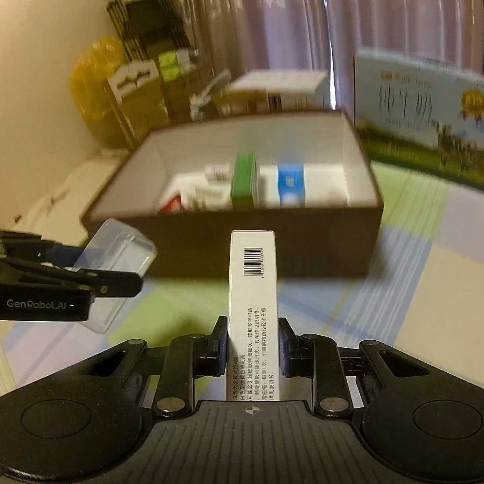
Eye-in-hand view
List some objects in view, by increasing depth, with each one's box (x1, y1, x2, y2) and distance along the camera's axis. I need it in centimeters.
white cardboard box: [226, 230, 280, 401], 11.5 cm
brown open box: [82, 111, 383, 278], 27.3 cm
green small box: [230, 152, 259, 209], 36.9 cm
blue small box: [277, 163, 305, 207], 43.1 cm
white cardboard box: [229, 70, 331, 110], 43.4 cm
brown open box: [162, 63, 213, 123], 102.5 cm
yellow plastic bag: [69, 36, 127, 148], 103.3 cm
green small box: [158, 50, 179, 69], 111.5 cm
green small box: [160, 66, 182, 83], 118.5 cm
curtain: [173, 0, 331, 78], 125.9 cm

